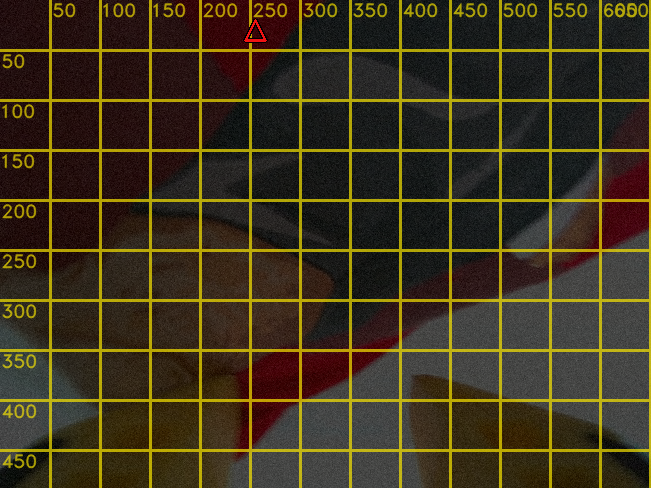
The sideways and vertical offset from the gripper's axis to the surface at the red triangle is 1.0 cm to the left and 7.5 cm up.
